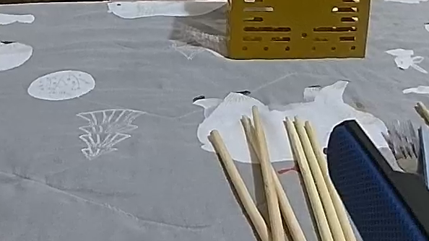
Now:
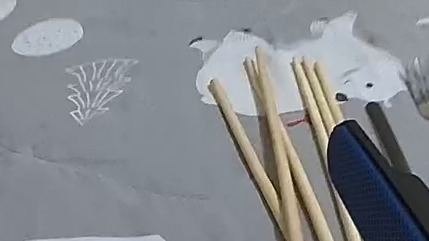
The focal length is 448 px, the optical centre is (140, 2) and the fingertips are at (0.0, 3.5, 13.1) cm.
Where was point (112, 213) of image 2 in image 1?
[118, 237]
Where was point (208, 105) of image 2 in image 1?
[207, 152]
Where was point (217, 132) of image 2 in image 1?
[215, 175]
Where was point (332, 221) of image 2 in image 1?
out of view
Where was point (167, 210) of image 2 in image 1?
[169, 237]
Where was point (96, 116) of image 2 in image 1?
[105, 155]
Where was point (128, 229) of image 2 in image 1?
out of view
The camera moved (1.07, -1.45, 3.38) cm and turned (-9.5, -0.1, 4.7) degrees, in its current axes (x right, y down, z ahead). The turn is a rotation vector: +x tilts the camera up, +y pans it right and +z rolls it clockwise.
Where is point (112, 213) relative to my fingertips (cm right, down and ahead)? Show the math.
In image 1: (118, 237)
Lens distortion: too large to triangulate
Depth by eye ≈ 20.0 cm
Right of the camera ≈ -1.4 cm
Down from the camera ≈ 10.2 cm
Offset = (right, down, depth) - fingertips = (-1.4, 10.2, 20.0) - (0.0, 3.5, 13.1) = (-1.4, 6.7, 6.9) cm
Would the fingertips close on that exact spot? no
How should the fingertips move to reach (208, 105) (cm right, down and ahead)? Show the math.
In image 1: (207, 152)
Lens distortion: too large to triangulate
Depth by eye ≈ 27.0 cm
Right of the camera ≈ 4.2 cm
Down from the camera ≈ 6.4 cm
Offset = (right, down, depth) - fingertips = (4.2, 6.4, 27.0) - (0.0, 3.5, 13.1) = (4.2, 2.9, 13.9) cm
Would the fingertips close on that exact spot? no
